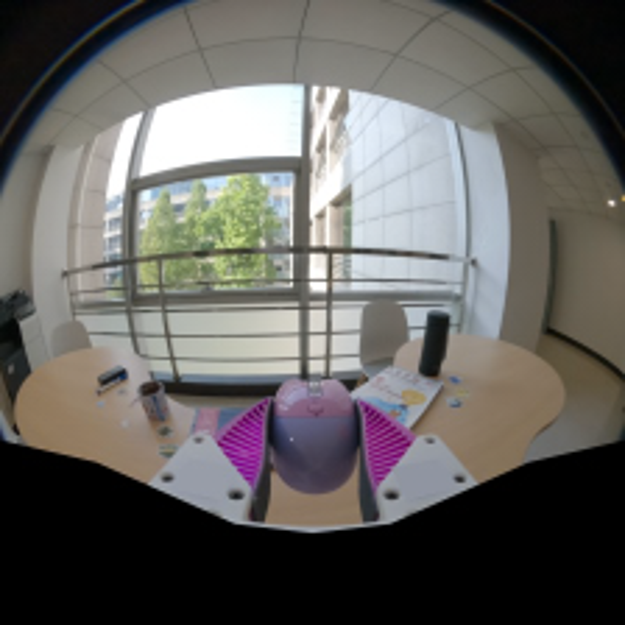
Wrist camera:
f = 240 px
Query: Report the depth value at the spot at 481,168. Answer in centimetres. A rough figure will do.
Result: About 152 centimetres
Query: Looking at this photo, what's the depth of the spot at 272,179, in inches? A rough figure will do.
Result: About 65 inches
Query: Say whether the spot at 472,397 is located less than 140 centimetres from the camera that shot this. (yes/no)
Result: Yes
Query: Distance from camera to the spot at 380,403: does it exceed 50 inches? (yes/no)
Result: No
